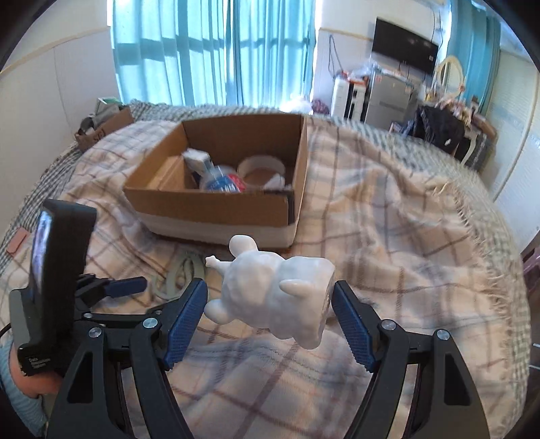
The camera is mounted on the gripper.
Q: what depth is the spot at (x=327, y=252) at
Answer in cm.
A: 24.6 centimeters
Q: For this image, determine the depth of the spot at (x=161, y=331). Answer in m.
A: 0.067 meters
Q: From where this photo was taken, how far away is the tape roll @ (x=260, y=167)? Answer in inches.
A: 14.2 inches
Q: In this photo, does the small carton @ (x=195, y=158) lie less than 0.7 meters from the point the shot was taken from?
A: yes
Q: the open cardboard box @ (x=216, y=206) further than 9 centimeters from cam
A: yes
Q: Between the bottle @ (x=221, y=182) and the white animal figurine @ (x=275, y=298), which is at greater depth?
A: the bottle
